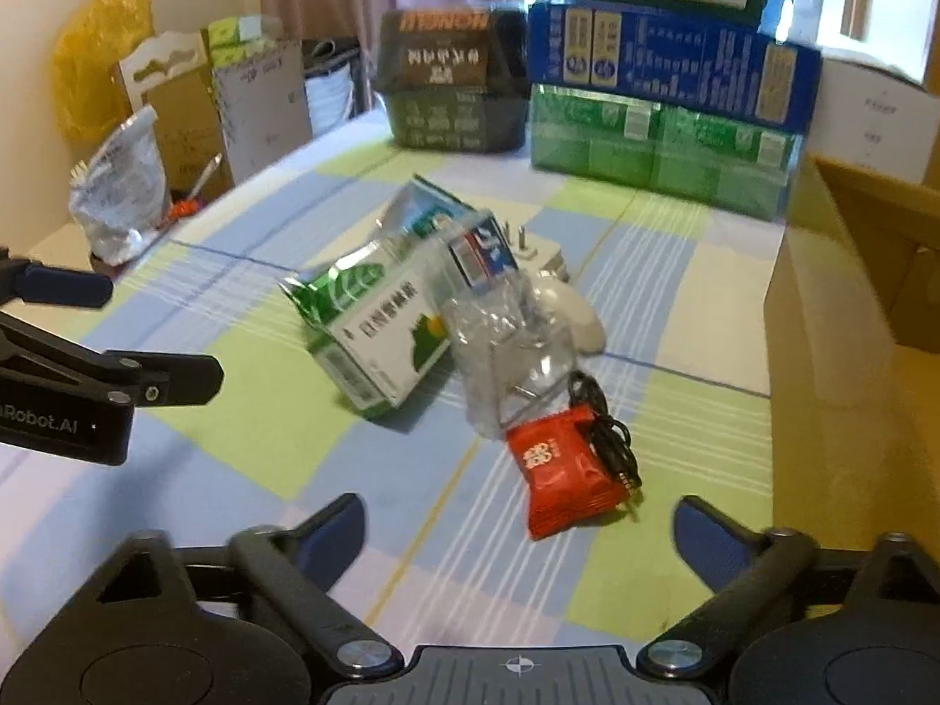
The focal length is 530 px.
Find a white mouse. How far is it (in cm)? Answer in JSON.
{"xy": [557, 295], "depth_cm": 33.1}
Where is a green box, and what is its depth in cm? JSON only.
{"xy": [592, 135], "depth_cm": 48.1}
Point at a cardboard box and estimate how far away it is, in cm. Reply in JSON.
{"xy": [695, 61], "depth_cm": 40.0}
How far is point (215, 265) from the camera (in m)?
0.417
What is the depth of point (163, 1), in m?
1.135
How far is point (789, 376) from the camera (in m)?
0.265
